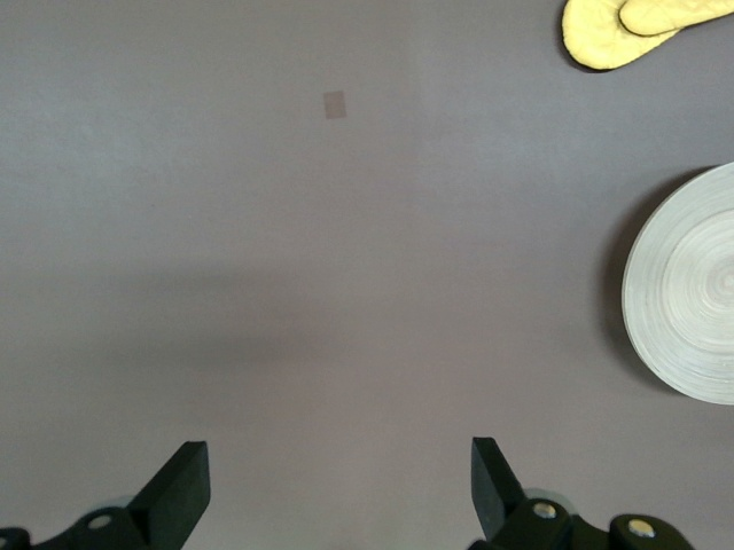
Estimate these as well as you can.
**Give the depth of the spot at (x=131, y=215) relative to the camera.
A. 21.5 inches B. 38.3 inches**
A.

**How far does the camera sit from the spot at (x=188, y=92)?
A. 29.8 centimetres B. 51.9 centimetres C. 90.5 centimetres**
B.

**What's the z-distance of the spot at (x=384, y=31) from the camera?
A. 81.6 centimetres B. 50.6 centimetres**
B.

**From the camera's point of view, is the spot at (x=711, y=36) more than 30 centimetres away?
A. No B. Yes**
B.

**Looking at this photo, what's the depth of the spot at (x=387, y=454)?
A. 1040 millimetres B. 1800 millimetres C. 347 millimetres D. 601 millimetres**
D.

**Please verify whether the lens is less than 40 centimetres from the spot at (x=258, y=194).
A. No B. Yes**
A.

